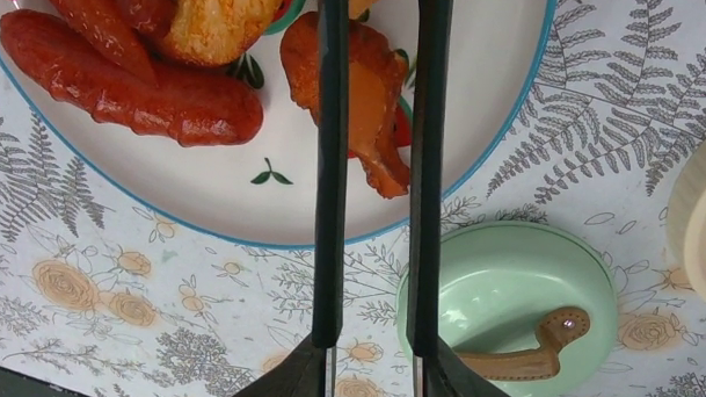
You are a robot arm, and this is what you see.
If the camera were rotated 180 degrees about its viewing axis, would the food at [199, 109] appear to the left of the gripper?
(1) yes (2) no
(2) no
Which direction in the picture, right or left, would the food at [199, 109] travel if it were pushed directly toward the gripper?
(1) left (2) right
(2) right
